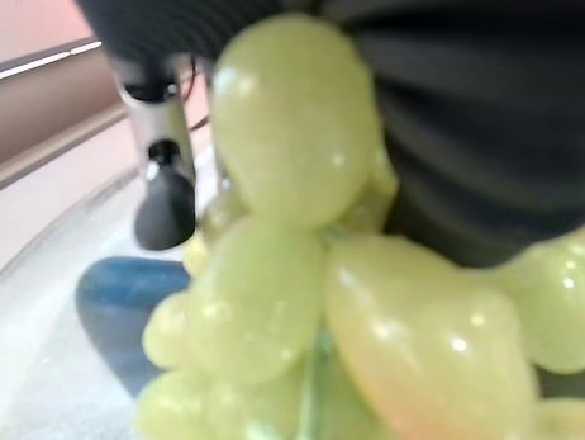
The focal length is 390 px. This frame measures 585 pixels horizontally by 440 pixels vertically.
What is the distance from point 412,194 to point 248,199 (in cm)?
2.8

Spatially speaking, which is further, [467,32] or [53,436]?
[53,436]

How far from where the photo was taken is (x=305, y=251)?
0.067 m

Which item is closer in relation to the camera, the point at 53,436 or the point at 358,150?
the point at 358,150

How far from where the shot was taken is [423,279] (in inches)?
2.46

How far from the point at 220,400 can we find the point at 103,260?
23.1 cm

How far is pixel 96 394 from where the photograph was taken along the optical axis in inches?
7.18

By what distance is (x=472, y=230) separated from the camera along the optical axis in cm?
6.2

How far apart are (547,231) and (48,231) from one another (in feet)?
1.145

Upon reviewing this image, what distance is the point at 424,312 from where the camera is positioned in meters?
0.057

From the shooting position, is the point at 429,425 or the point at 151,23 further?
the point at 151,23

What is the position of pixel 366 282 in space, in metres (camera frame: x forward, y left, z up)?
(0.062, -0.012, -0.010)

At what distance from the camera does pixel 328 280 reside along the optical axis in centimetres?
6.7

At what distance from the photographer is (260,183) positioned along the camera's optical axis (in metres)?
0.064

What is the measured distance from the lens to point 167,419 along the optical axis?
0.298 feet

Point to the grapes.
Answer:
[365,317]

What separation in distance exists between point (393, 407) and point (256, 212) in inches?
1.55

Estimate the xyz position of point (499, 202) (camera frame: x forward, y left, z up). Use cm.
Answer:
(5.6, -2.9, 0.2)
